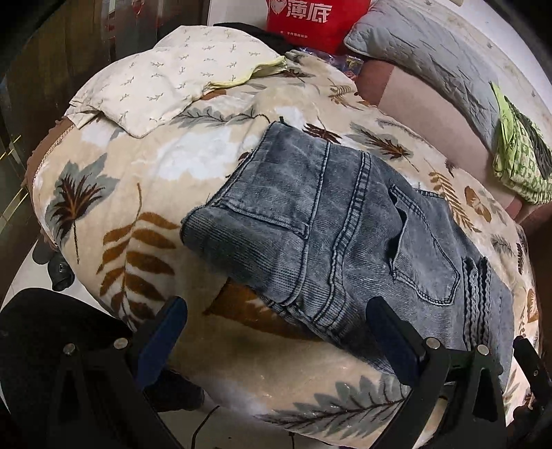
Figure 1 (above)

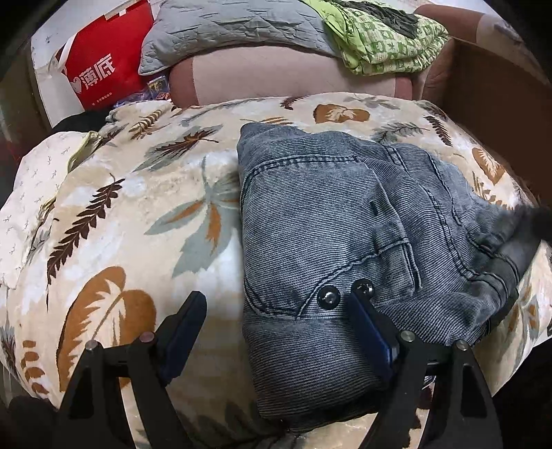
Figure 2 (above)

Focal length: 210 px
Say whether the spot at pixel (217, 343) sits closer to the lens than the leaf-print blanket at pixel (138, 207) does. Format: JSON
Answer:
{"result": true}
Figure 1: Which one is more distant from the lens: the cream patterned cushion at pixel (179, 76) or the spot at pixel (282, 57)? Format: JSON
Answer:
{"result": "spot at pixel (282, 57)"}
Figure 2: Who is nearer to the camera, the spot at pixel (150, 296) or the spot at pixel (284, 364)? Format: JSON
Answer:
{"result": "spot at pixel (284, 364)"}
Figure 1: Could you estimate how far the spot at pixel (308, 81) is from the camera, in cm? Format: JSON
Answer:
{"result_cm": 43.1}
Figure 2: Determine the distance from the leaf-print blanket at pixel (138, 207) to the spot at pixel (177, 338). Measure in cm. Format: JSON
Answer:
{"result_cm": 19.7}
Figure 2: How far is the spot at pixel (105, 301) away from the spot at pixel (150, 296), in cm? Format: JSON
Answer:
{"result_cm": 5.2}
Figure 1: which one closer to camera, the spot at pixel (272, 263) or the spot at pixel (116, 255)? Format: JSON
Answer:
{"result": "spot at pixel (272, 263)"}
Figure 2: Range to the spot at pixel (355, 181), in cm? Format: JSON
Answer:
{"result_cm": 13.7}
